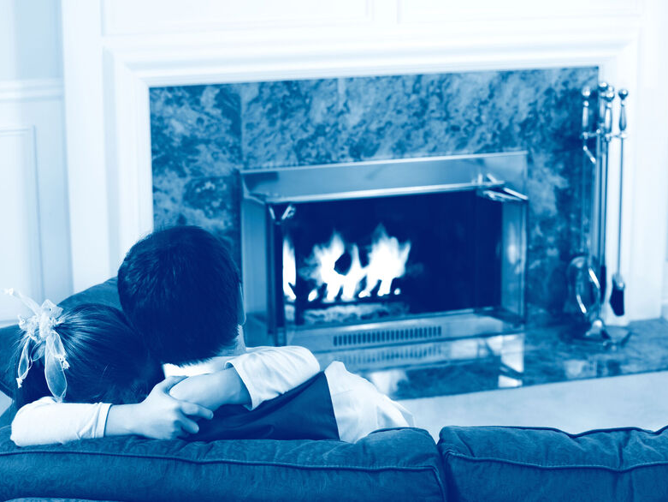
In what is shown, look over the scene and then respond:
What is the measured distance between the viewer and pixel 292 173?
135 inches

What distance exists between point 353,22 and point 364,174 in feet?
1.86

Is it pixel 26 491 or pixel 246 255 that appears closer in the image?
pixel 26 491

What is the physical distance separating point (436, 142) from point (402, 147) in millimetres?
140

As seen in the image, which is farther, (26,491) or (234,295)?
(234,295)

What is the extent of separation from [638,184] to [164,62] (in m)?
1.95

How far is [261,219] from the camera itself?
11.2ft

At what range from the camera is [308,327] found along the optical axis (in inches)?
141

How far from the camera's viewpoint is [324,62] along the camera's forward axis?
3.36 m

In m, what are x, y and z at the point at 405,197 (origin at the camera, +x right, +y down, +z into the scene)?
(0.29, -0.21, 3.62)

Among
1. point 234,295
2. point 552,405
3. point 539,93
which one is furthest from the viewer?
point 539,93

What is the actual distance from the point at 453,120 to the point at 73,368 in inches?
94.1

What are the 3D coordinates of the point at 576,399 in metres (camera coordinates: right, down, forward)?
(0.82, 0.50, 3.09)

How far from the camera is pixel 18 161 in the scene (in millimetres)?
3391

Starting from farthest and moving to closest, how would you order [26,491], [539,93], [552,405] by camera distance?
1. [539,93]
2. [552,405]
3. [26,491]

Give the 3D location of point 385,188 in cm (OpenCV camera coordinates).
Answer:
(20, -24, 350)

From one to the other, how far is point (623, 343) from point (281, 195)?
1.45 meters

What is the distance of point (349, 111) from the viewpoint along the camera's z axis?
3.45 metres

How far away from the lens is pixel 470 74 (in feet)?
11.6

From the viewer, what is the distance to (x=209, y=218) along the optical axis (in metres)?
3.43

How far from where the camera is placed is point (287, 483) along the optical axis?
1.18 meters

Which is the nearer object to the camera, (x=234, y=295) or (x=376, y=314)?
(x=234, y=295)

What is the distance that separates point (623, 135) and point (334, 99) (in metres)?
1.12
